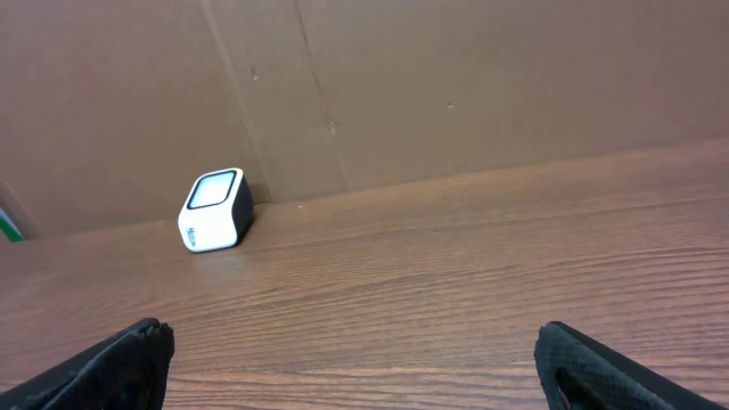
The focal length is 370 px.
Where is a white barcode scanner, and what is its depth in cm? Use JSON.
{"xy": [216, 214], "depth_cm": 54.9}
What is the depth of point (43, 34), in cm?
62.4
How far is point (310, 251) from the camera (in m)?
0.504
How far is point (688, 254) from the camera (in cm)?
34.0
